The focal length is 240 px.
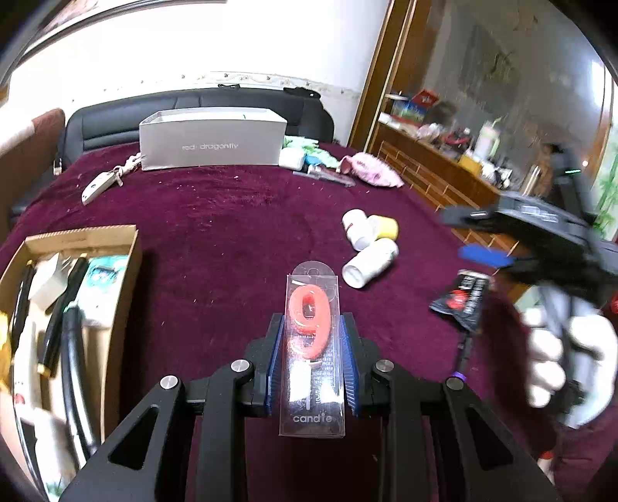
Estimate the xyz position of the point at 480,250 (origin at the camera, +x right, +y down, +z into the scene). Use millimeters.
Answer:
(190, -12, 213)

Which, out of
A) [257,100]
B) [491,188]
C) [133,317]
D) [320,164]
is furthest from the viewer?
[257,100]

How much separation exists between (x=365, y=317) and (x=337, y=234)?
13.6 cm

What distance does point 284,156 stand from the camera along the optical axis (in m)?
0.431

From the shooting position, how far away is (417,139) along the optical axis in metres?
0.978

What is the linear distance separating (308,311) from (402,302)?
178mm

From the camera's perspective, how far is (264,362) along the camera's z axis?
0.079 m

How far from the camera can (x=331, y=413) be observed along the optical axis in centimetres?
8.1

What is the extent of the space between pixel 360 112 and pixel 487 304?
1556mm

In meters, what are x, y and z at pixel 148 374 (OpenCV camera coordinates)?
(-0.122, 0.085, 0.135)

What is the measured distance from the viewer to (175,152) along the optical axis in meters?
0.351

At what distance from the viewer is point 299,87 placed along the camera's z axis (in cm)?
130.0

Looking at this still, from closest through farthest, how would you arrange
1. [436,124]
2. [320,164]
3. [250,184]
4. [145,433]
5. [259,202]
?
[145,433] → [259,202] → [250,184] → [320,164] → [436,124]

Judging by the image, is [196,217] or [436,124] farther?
[436,124]

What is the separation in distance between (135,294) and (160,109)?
1335mm

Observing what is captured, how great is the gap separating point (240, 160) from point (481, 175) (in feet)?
3.016

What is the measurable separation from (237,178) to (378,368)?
393 millimetres

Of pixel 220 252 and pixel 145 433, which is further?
pixel 220 252

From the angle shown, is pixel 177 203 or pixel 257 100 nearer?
pixel 177 203

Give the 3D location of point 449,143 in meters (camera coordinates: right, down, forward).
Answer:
(0.658, -0.560, 0.872)

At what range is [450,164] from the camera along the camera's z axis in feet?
2.718

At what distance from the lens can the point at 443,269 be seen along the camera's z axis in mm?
322

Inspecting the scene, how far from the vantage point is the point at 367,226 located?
0.987 ft
